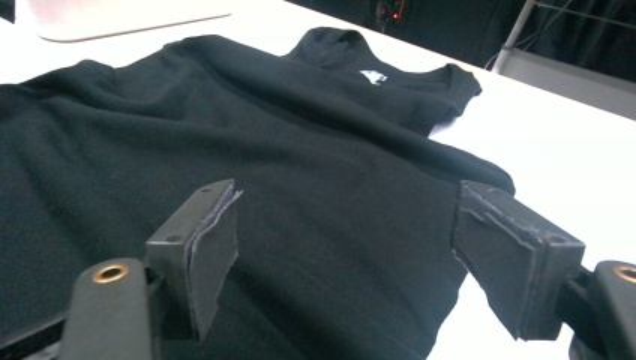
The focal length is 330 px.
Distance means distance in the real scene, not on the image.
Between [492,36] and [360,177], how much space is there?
1.698 meters

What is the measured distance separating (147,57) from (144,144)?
155mm

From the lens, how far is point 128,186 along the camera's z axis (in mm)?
193

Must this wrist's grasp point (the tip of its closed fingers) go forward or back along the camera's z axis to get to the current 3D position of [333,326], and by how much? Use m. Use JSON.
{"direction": "forward", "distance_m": 0.033}

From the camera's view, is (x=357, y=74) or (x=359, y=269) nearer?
(x=359, y=269)

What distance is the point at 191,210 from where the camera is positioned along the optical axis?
80 mm

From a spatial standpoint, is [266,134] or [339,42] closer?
[266,134]

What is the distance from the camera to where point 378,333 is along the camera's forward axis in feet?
0.481

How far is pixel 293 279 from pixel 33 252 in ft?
0.416

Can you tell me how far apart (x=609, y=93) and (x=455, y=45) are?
0.700 metres

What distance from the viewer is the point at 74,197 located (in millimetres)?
181

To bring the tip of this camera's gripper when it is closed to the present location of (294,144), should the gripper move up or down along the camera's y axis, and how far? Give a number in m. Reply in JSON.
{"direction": "up", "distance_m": 0.035}

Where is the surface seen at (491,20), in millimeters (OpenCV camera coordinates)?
(828, -763, 1531)

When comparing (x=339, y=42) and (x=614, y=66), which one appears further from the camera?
(x=614, y=66)

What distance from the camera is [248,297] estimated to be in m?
0.151

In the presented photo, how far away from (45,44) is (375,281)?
405 millimetres

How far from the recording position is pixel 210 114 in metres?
0.261

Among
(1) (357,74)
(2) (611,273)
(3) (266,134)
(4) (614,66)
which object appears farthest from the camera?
(4) (614,66)

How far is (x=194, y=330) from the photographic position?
2.69 inches

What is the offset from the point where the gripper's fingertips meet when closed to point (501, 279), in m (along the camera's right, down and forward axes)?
(0.035, 0.015, -0.035)

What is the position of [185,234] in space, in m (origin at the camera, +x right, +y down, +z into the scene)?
(-0.028, 0.011, 0.068)

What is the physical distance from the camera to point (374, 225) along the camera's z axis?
7.70 inches

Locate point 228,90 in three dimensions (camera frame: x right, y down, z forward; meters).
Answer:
(-0.079, -0.082, 0.294)

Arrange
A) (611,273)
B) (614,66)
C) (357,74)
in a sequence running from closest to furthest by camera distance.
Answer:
(611,273) → (357,74) → (614,66)

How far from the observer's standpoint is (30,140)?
0.682 feet

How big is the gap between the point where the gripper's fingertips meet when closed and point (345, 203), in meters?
0.094
